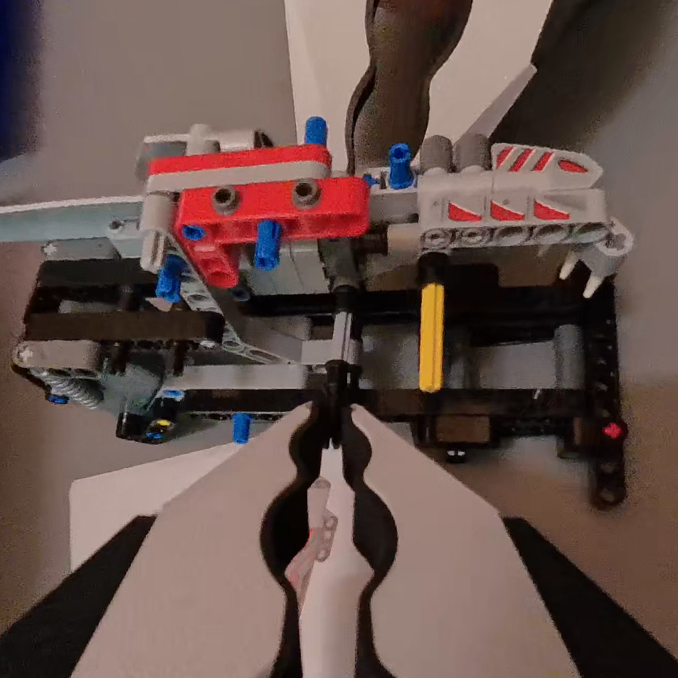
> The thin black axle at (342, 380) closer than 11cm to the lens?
No.
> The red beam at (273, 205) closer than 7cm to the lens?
No.
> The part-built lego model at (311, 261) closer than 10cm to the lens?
No.
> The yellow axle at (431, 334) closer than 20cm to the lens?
Yes.
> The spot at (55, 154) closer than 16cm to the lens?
No.
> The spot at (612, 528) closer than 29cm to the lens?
Yes.
